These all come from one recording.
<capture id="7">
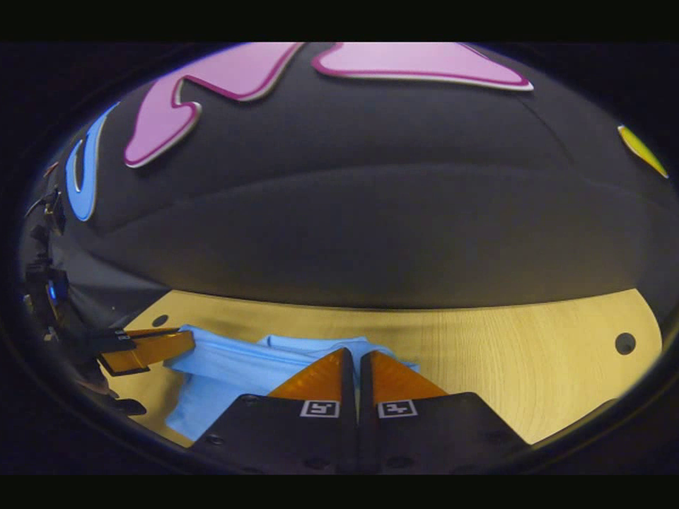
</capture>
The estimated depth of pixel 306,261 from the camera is 0.247 meters.
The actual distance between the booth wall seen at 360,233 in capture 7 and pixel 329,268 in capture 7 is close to 0.073 meters.
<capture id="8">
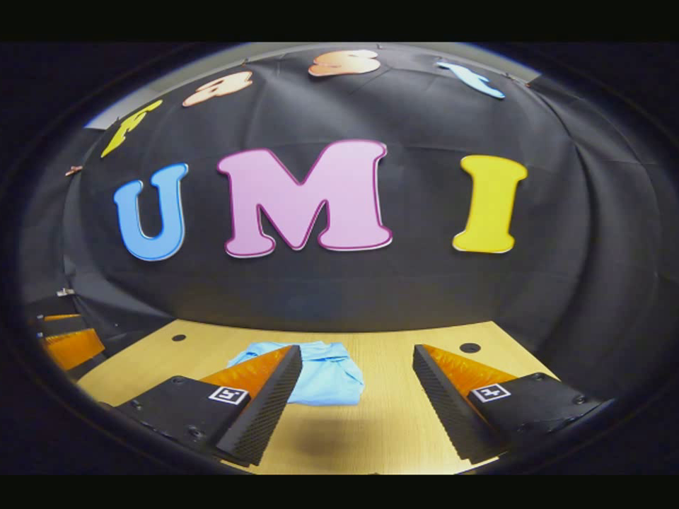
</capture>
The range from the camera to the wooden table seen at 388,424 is 0.239 meters.
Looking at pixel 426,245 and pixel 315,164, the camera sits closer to pixel 315,164.
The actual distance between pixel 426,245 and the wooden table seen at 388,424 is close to 0.427 meters.
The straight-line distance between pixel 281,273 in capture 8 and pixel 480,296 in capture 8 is 0.545 meters.
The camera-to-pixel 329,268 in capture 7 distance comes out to 0.250 meters.
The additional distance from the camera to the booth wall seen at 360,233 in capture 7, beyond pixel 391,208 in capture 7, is 0.027 meters.
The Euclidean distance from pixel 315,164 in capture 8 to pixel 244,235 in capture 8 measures 0.236 meters.
